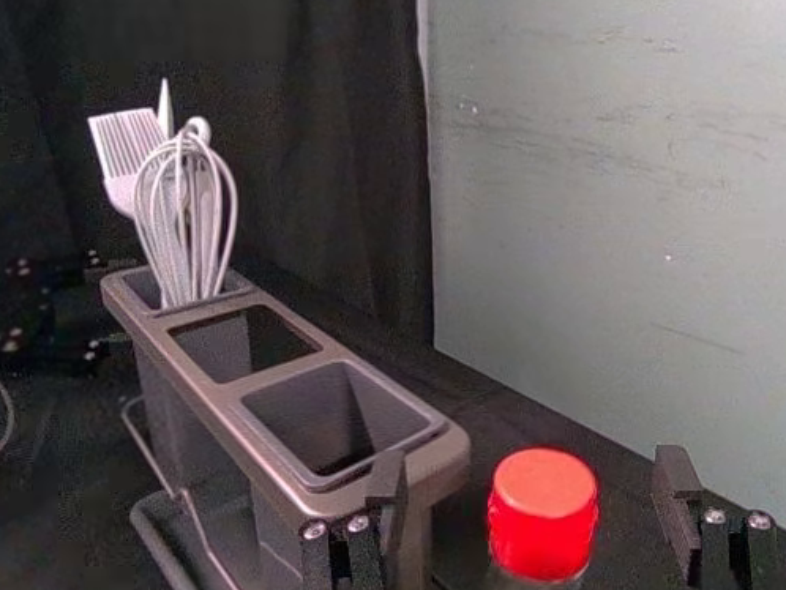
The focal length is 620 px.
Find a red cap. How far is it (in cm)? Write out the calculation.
Position in the image: (543, 511)
Endpoints: (486, 515), (598, 515)
Size in pixels = 598 − 486 = 112 px
True size ≈ 3.3 cm
Distance from the camera = focal length × true size / size in pixels = 620 × 3.3 / 112 = 18.3 cm
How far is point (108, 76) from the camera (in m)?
0.770
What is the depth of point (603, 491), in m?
0.430
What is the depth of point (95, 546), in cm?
36.1
